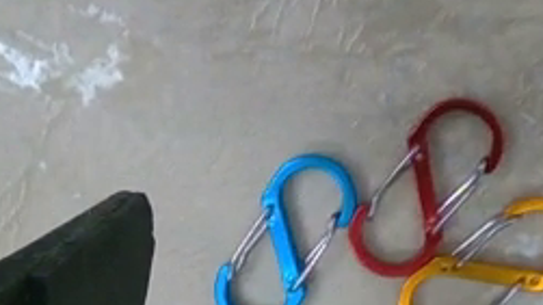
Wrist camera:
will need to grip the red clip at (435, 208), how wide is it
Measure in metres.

0.019 m.

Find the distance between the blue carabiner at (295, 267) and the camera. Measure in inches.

8.7 in.

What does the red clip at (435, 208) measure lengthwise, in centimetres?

5.1 cm.

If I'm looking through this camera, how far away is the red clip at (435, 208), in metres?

0.214 m.

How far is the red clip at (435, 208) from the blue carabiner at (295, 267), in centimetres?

4.0 cm.

